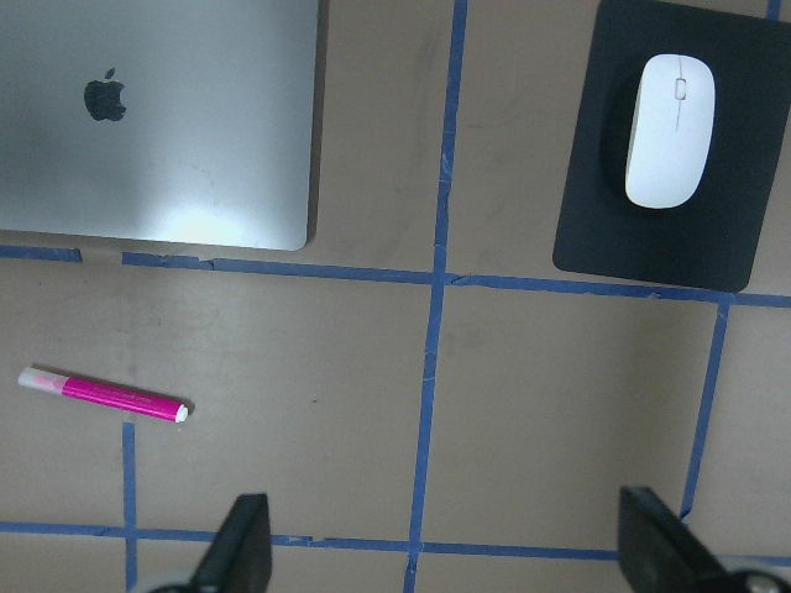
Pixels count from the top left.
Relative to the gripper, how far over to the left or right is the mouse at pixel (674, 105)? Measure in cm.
Right: 18.9cm

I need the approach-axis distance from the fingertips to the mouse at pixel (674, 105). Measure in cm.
About 27.9cm

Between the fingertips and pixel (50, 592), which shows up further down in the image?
Pixel (50, 592)

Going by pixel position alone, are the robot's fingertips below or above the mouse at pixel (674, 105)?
Below

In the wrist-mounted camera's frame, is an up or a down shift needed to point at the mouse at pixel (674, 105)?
Up

